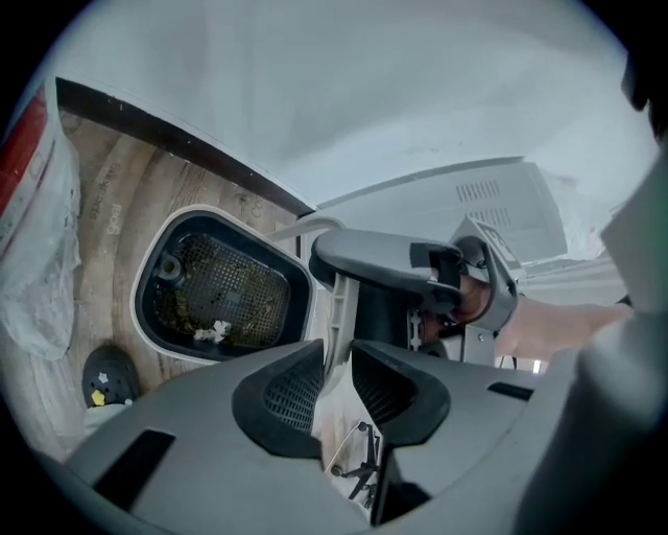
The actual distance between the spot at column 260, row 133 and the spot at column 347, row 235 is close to 0.32 meters.
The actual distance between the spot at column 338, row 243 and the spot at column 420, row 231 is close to 0.37 meters.
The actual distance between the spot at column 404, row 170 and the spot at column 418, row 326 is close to 0.42 meters.
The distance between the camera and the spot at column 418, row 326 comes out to 0.12 meters.
